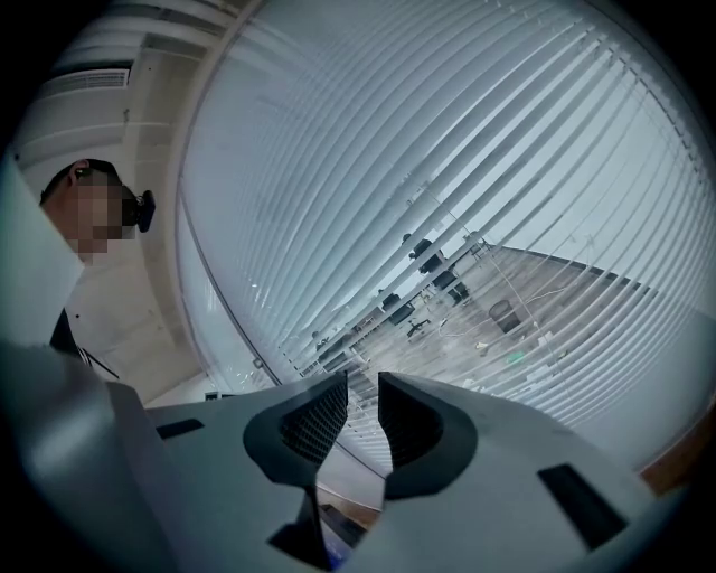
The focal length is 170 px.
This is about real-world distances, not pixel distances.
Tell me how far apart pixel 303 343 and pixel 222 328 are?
0.493 metres

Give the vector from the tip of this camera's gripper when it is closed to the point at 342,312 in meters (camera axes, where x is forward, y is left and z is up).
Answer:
(0.143, 0.020, 0.011)

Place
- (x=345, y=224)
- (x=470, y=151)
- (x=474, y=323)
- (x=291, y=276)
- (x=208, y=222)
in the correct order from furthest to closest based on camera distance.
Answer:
(x=208, y=222) > (x=291, y=276) > (x=345, y=224) > (x=474, y=323) > (x=470, y=151)

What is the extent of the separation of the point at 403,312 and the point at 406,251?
0.249 feet

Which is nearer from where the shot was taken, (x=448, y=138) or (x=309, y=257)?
(x=448, y=138)

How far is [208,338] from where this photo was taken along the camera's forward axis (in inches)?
31.55

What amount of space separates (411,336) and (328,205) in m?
0.205

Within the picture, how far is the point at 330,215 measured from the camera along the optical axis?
0.708ft

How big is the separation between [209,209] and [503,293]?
2.308 feet

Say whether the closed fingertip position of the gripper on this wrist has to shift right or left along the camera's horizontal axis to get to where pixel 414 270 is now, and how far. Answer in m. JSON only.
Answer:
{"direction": "right", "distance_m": 0.068}

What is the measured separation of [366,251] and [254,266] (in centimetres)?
26.3

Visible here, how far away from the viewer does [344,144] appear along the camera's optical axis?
0.180 metres

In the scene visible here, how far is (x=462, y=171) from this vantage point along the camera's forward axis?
0.136 metres

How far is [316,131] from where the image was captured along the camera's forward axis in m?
0.189

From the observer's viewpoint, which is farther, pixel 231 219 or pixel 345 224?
pixel 231 219

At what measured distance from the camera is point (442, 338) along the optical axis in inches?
7.45

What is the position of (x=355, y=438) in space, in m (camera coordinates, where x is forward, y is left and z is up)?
(0.329, 0.014, -0.375)

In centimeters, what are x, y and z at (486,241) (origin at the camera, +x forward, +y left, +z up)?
(14.2, -12.4, 4.3)

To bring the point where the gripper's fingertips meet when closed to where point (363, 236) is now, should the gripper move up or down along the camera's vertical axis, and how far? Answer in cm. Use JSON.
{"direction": "up", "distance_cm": 11.2}

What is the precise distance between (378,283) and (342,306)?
0.069 metres

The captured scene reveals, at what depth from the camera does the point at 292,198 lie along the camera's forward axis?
236mm

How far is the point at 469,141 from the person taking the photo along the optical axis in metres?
0.122

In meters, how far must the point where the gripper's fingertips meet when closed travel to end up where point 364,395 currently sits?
0.225

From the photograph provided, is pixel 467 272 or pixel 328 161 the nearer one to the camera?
pixel 467 272

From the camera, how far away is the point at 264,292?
0.333 m

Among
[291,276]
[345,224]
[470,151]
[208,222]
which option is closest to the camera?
[470,151]

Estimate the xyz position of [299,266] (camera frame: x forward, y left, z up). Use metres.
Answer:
(0.266, 0.100, 0.029)
